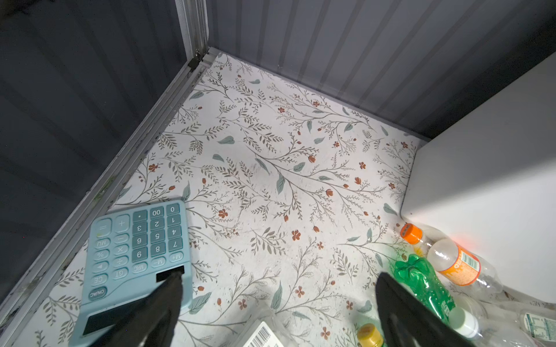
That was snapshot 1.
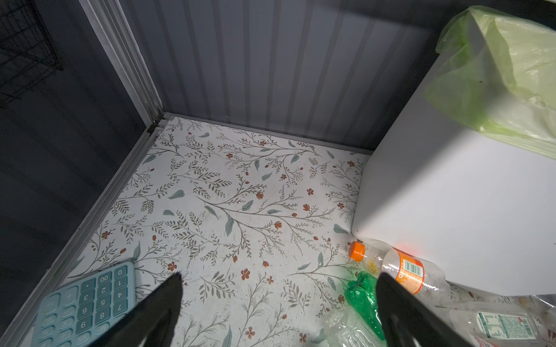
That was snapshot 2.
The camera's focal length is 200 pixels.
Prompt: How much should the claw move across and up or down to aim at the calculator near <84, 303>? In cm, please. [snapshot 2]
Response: left: 28 cm / down: 20 cm

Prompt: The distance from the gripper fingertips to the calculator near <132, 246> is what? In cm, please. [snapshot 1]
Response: 26 cm

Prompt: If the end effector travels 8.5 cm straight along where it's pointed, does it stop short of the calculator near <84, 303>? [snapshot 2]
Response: yes

